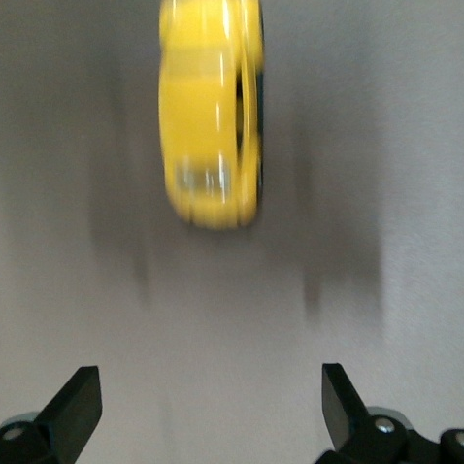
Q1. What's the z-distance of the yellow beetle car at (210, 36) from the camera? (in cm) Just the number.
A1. 14.2

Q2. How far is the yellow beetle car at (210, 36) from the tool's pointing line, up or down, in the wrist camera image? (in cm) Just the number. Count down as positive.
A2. -13.6

